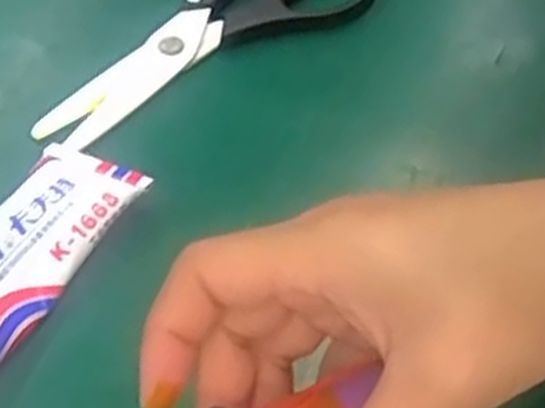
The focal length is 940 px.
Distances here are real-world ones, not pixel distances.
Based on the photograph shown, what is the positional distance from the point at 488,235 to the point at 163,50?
230mm

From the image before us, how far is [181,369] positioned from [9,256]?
0.118m

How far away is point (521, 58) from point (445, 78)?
0.137ft

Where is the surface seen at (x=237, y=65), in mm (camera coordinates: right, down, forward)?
(-16, -63, 427)

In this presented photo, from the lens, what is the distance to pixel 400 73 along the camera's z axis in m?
0.435

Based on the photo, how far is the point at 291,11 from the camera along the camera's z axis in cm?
44.5

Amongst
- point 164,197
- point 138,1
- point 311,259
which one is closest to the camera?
point 311,259

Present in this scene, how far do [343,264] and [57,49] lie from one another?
249 millimetres

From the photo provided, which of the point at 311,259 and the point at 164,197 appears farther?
the point at 164,197

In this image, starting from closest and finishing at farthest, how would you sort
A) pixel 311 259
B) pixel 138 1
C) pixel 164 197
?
pixel 311 259, pixel 164 197, pixel 138 1

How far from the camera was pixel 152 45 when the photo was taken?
1.411 ft

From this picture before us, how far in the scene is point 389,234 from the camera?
0.781 ft

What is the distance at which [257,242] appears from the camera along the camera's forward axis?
0.815ft

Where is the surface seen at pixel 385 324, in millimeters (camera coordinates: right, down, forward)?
(29, 30, 236)

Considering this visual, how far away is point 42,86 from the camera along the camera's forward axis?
423 mm

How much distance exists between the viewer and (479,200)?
252 millimetres

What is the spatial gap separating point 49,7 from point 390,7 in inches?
6.53

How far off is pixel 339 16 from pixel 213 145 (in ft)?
0.312

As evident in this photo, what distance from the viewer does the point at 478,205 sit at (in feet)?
0.819

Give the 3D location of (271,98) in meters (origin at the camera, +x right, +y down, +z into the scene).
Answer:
(0.000, -0.048, 0.421)

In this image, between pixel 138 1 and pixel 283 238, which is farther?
pixel 138 1

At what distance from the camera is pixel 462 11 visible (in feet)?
1.509
